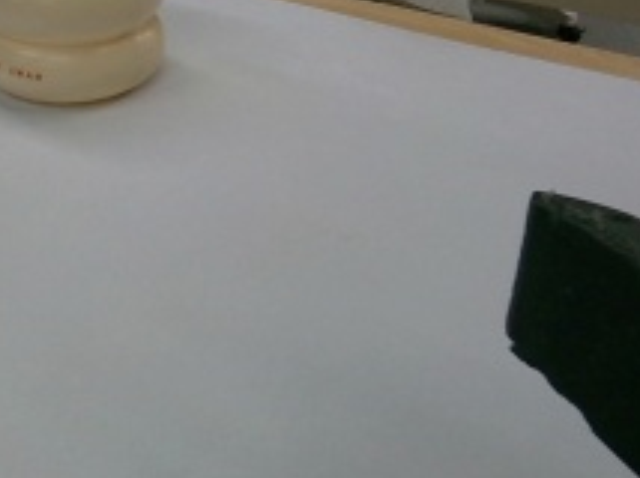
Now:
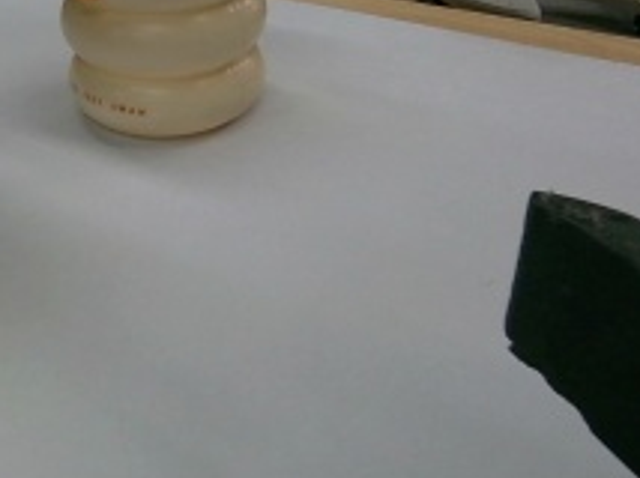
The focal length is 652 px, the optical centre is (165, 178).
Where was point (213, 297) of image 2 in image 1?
[89, 248]
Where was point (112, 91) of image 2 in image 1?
[11, 55]
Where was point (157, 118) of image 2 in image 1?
[55, 83]
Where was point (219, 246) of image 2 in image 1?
[102, 203]
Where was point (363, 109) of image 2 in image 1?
[259, 84]
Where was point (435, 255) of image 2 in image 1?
[303, 214]
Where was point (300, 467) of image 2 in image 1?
[147, 397]
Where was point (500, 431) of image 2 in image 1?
[336, 366]
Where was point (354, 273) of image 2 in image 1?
[226, 229]
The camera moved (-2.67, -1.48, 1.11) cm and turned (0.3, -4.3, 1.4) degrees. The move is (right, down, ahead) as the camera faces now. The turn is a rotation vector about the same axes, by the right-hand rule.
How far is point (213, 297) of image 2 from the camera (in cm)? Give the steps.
In image 1: (89, 248)
Lens distortion: small
With the camera's turn undone = (89, 248) rotated by (-0.3, 4.3, -1.4) degrees = (140, 252)
Parallax in x = 140 − 213 = -73 px
Pixels from centre = 140 − 165 = -25 px
Depth = (focal length × move right − pixels from centre × move ahead) / parallax = (652 × (-2.67) − (-25) × 1.11) / (-73) = (-1740.84 − (-27.75)) / (-73) = -1713.09 / (-73) = 23.5 cm
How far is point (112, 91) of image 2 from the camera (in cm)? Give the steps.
In image 1: (11, 55)
Lens distortion: small
With the camera's turn undone = (11, 55) rotated by (-0.3, 4.3, -1.4) degrees = (59, 63)
Parallax in x = 59 − 112 = -53 px
Pixels from centre = 59 − 165 = -106 px
Depth = (focal length × move right − pixels from centre × move ahead) / parallax = (652 × (-2.67) − (-106) × 1.11) / (-53) = (-1740.84 − (-117.66)) / (-53) = -1623.18 / (-53) = 30.6 cm
